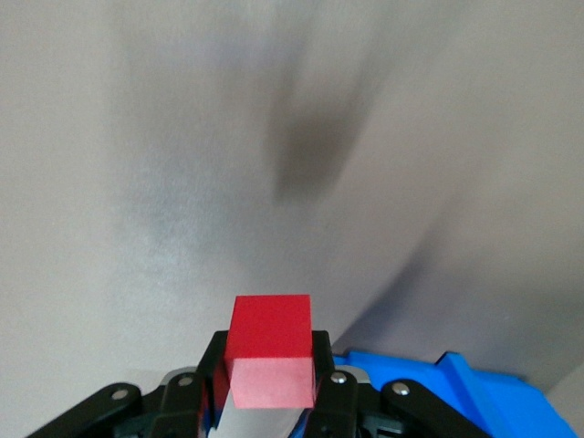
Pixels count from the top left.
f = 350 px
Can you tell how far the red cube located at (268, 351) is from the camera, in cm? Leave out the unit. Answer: 13.9
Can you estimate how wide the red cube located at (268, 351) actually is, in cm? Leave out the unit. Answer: 3.4
